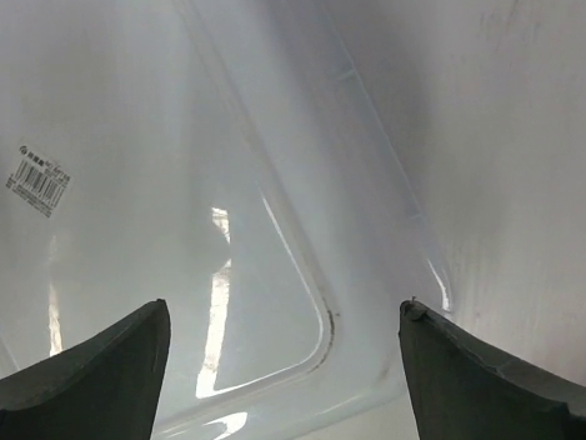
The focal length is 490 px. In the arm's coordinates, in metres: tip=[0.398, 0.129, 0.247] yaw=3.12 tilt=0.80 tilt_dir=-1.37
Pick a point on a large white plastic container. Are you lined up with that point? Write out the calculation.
Large white plastic container: at (224, 181)
Spot straight below the gripper: (326, 270)
Error right in the image: about -0.051 m
Error up in the image: about 0.042 m
Image right, in the arm's axes = (cos(yaw), sin(yaw)) = (cos(3.12), sin(3.12)) = (-1.000, 0.022)
Image up, in the arm's axes = (-sin(yaw), cos(yaw)) = (-0.022, -1.000)
Move = error right * image right + error up * image up = -0.051 * (-1.000, 0.022) + 0.042 * (-0.022, -1.000) = (0.050, -0.043) m
Goal = tip + move = (0.398, 0.129) + (0.050, -0.043) = (0.448, 0.086) m
Length of the move = sqrt(0.050^2 + (-0.043)^2) = 0.066 m
Lined up (within 0.02 m)? 0.066 >= 0.02, so no
